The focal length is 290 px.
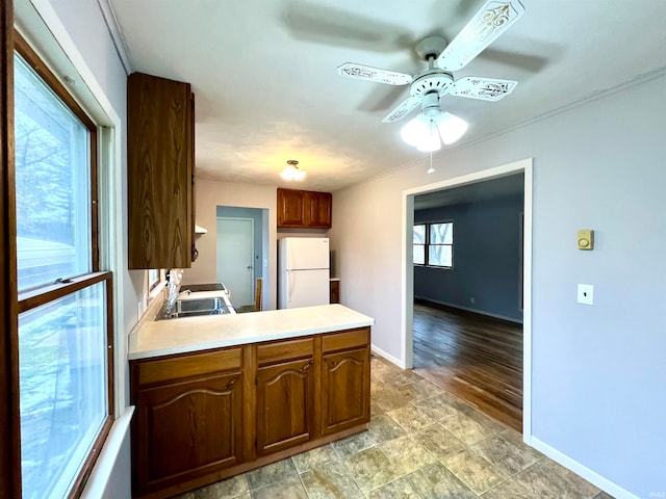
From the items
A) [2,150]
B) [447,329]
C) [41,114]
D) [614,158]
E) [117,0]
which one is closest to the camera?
[2,150]

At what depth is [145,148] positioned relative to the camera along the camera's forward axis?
1.53 metres

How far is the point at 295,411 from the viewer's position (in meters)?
1.90

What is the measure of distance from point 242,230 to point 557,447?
5619 millimetres

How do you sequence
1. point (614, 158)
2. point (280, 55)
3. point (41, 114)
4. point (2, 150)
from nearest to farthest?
point (2, 150), point (41, 114), point (280, 55), point (614, 158)

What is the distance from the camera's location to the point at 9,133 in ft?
1.80

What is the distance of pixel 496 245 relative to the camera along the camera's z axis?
5.80 meters

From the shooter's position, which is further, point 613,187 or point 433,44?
point 613,187

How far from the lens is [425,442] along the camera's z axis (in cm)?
209

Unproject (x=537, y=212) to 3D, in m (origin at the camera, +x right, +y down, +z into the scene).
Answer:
(1.44, -0.26, 2.03)

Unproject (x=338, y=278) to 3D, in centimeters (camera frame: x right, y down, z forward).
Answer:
(9, 47, 473)

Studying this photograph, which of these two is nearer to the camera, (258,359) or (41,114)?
(41,114)

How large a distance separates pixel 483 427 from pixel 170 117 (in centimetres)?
302

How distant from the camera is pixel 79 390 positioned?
1.02m

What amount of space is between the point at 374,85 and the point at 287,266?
9.75ft

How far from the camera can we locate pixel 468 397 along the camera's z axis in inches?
106

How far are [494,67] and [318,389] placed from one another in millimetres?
2153

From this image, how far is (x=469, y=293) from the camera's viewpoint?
6363 millimetres

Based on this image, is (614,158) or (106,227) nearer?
(106,227)

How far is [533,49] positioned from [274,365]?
2.15 m

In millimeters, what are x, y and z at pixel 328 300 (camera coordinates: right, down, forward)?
(-72, 795, 4469)

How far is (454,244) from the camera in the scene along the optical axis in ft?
22.3

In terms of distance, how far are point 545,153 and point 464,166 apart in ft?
2.18
